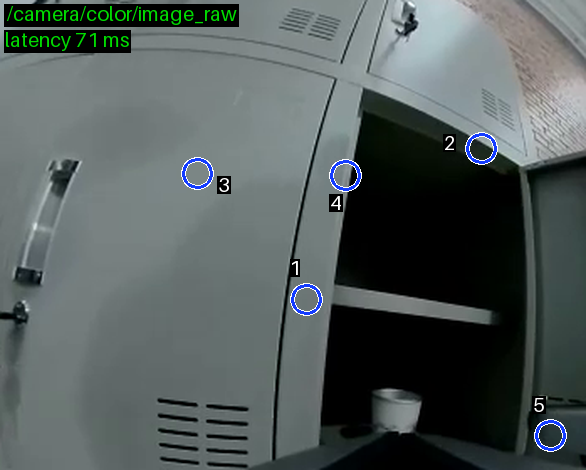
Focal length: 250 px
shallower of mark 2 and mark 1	mark 1
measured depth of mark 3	21.6 centimeters
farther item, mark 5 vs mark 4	mark 4
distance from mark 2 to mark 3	32.1 centimeters
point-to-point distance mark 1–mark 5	18.5 centimeters
